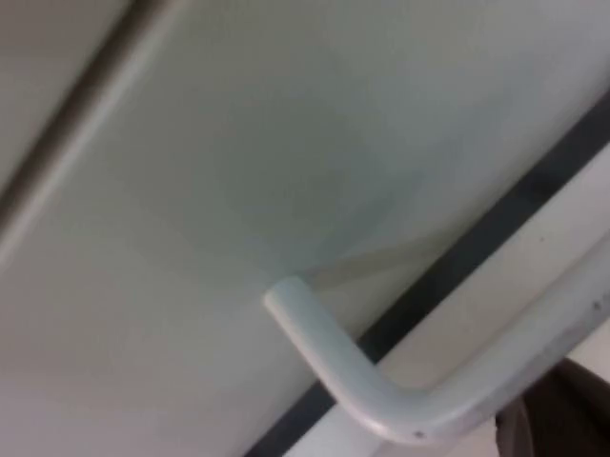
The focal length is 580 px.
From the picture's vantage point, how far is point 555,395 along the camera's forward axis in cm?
9.9

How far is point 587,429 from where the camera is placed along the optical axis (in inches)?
3.49

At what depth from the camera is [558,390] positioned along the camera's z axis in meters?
0.101

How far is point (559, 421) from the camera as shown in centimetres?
9.1

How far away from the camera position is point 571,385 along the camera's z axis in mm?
103
